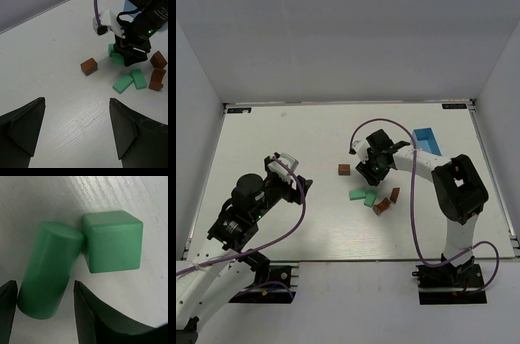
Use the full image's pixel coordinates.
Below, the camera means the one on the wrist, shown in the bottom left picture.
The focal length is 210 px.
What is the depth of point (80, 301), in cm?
11.5
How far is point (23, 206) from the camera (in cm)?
13.5
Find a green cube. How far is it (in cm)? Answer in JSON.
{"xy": [112, 240], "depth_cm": 11.5}
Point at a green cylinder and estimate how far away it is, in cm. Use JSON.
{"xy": [49, 270], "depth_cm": 12.3}
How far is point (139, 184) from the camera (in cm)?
13.1
